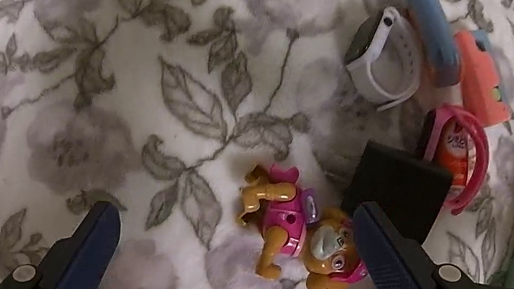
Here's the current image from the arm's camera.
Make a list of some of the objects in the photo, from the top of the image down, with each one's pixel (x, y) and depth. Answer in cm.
- white smartwatch: [382, 59]; 20.0 cm
- orange plastic toy: [480, 80]; 17.8 cm
- pink smartwatch: [436, 119]; 16.3 cm
- black box: [412, 191]; 14.4 cm

